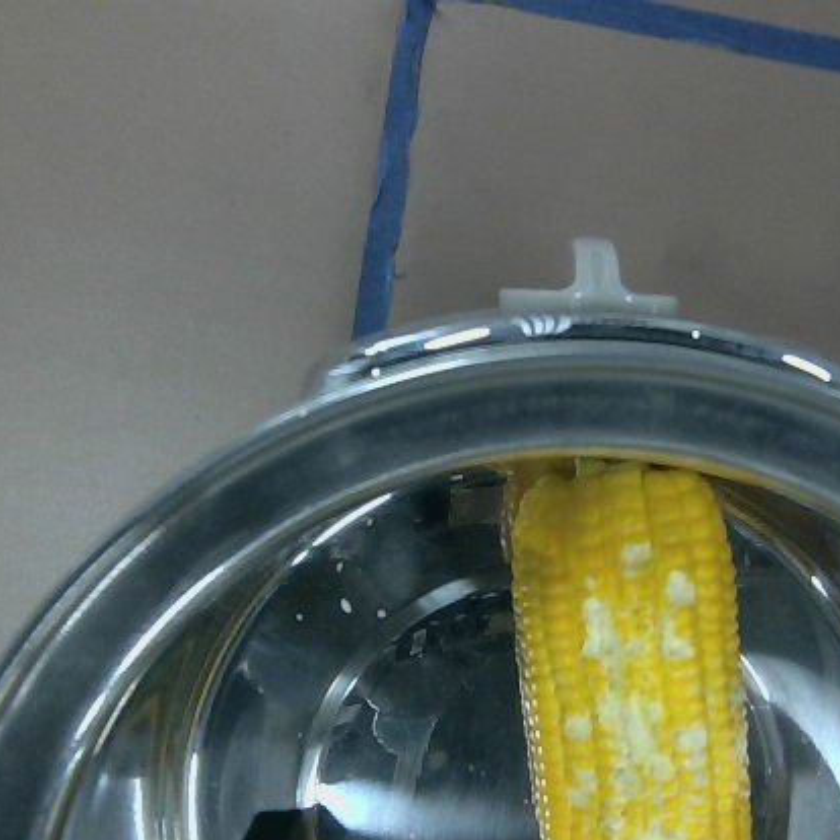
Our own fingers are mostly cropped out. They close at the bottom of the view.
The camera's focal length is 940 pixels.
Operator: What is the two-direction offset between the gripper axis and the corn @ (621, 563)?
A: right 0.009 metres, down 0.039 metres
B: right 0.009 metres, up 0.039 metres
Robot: B
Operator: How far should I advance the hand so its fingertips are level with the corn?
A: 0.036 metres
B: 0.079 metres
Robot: A
